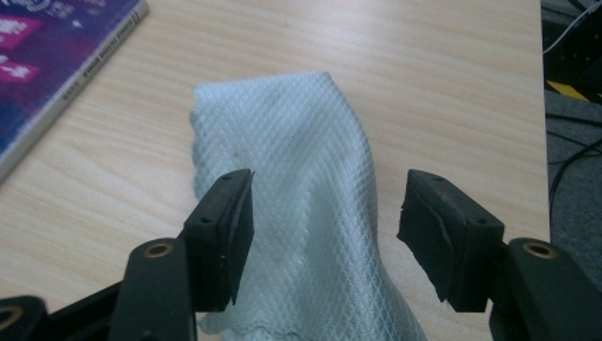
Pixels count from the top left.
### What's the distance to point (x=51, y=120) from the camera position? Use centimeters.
About 15.6 cm.

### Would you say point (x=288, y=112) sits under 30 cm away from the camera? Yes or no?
Yes.

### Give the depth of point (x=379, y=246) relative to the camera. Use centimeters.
About 13.7 cm.

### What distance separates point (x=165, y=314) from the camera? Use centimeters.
About 4.9 cm.

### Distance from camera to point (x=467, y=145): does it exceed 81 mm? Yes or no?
Yes.

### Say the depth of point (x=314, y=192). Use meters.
About 0.113 m.

